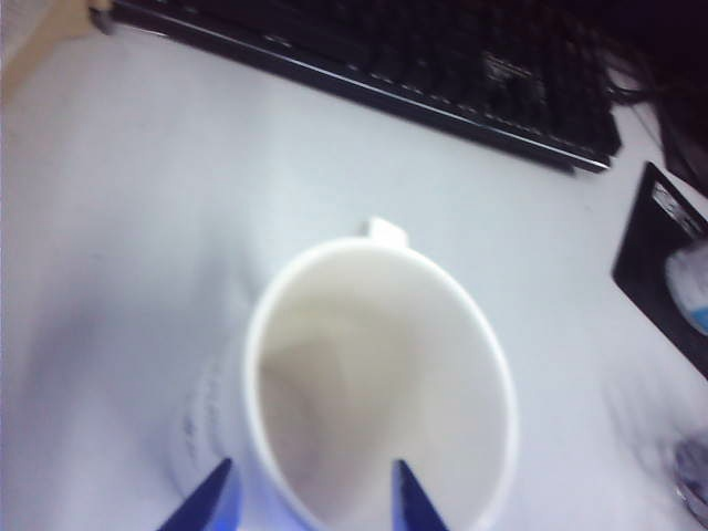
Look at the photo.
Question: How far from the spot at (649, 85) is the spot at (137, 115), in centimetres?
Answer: Roughly 58.7 centimetres.

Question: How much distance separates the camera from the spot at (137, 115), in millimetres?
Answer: Estimated at 257 millimetres.

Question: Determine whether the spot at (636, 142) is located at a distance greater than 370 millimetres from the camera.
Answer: Yes

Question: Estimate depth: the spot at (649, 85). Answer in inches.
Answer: 23.6 inches.

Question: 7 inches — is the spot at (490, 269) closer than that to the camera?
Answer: No

